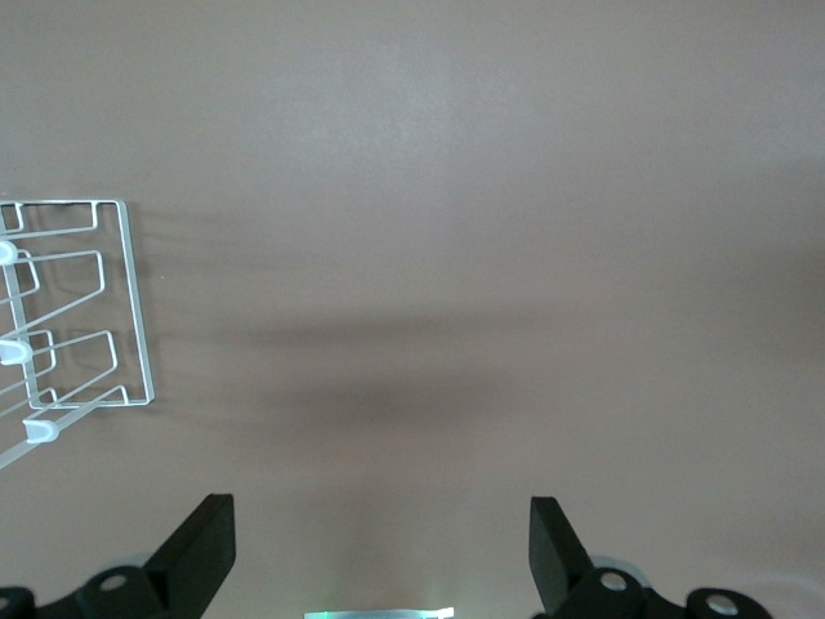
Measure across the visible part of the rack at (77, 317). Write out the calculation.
Real size ≈ 23.6 cm
Opposite edges: (77, 199), (77, 419)
Size in pixels = 419 - 199 = 220 px
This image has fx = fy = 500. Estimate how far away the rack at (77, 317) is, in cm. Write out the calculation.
Distance = focal length * real size / size in pixels = 500 * 23.6 / 220 = 53.6 cm
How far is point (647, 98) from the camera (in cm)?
51.3
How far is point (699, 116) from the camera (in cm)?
51.8
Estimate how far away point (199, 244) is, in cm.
53.2
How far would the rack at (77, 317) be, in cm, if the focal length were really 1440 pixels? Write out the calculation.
Distance = focal length * real size / size in pixels = 1440 * 23.6 / 220 = 154.5 cm
